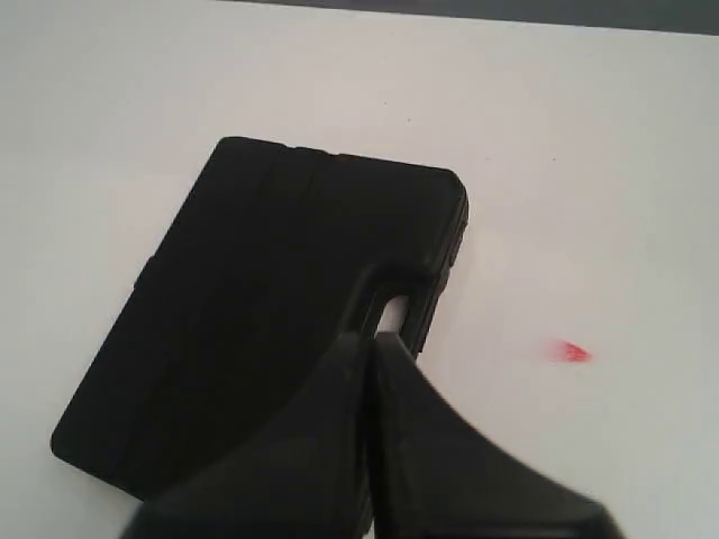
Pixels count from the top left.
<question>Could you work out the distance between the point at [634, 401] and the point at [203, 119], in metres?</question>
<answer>Just about 0.461 metres.</answer>
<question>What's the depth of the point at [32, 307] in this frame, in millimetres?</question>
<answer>I'd say 514 millimetres.</answer>
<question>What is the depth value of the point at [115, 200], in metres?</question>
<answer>Maybe 0.551 metres.</answer>
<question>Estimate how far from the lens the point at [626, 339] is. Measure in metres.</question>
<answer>0.366 metres or so.</answer>
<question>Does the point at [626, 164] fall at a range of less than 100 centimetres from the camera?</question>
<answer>yes</answer>
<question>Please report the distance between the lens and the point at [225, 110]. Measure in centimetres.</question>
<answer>Around 57.2 centimetres.</answer>
